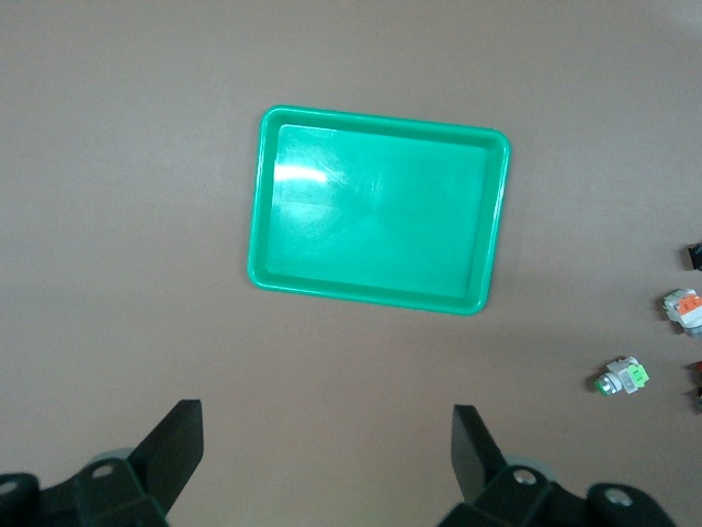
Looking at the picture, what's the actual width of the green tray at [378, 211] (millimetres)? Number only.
334
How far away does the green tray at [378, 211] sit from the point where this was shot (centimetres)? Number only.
60.4
